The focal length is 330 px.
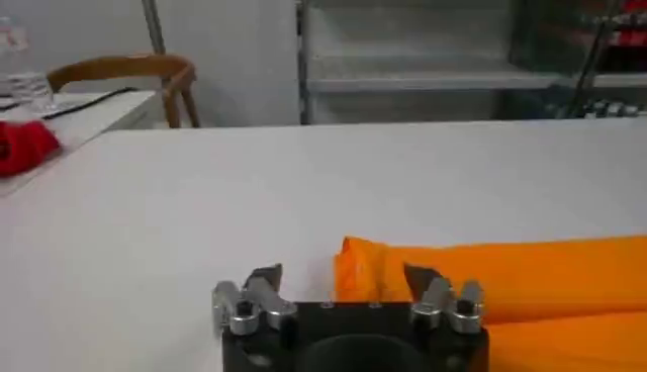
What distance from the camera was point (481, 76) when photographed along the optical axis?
122.5cm

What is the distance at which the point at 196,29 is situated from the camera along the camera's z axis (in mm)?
1572

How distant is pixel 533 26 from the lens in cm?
131.0

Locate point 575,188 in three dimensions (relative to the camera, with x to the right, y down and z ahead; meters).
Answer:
(0.307, -0.002, 0.404)

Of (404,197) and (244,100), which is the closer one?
(404,197)

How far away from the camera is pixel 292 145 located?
52.1cm

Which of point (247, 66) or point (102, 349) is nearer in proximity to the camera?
point (102, 349)

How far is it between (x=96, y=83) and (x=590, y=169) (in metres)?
2.02

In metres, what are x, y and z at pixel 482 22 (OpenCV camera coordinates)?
(0.678, -0.718, 1.418)

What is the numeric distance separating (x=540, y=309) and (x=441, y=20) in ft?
4.77

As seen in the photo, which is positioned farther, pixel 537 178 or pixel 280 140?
pixel 280 140

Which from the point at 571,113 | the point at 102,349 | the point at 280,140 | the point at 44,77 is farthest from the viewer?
the point at 571,113

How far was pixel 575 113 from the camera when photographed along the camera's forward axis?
3.820 ft

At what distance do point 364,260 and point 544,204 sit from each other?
24.9cm

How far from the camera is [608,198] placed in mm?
384

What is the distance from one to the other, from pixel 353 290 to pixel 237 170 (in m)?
0.27

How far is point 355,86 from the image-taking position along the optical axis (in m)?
1.18

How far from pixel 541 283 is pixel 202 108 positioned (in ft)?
5.86

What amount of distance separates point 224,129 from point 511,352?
50.7 centimetres

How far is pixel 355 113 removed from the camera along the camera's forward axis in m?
1.57

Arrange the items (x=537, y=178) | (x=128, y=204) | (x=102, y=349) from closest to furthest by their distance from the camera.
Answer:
(x=102, y=349) → (x=128, y=204) → (x=537, y=178)

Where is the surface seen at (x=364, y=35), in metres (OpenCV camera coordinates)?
(0.171, -0.661, 1.425)

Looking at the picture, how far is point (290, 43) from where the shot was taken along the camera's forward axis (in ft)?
5.12
